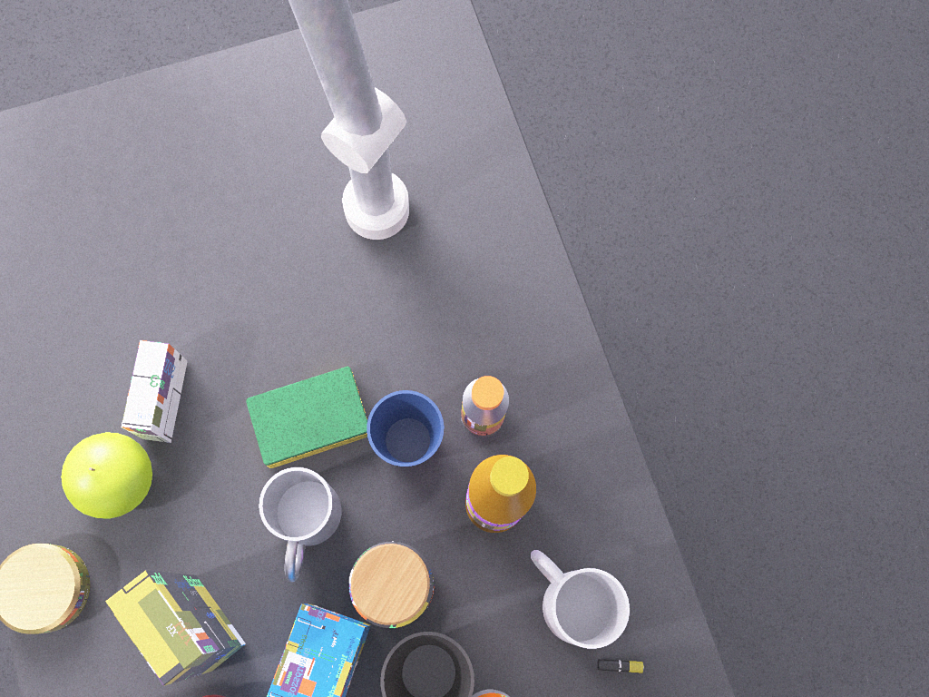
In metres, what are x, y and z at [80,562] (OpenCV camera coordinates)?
(-0.380, 0.211, 0.958)

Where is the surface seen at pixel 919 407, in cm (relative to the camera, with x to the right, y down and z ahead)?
(78.7, 10.3, 167.8)

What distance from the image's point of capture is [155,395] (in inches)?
37.13

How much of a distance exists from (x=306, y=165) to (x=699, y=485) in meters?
0.905

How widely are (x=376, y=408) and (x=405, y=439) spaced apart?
0.259ft

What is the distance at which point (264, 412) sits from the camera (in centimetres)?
98.6

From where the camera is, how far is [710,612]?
1583 millimetres

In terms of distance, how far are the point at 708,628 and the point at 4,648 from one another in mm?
1151

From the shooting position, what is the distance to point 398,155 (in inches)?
43.00

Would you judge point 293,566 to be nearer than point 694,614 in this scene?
Yes

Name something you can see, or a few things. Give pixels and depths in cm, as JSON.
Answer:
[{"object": "box", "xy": [154, 391], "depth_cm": 94.4}, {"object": "can", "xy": [42, 588], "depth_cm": 93.2}]

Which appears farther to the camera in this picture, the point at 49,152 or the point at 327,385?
the point at 49,152

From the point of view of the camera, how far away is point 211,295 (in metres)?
1.046

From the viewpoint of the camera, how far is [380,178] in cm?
95.1

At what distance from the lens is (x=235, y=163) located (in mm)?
1085

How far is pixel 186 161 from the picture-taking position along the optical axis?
3.558ft

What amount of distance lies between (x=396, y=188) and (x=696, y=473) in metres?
0.848
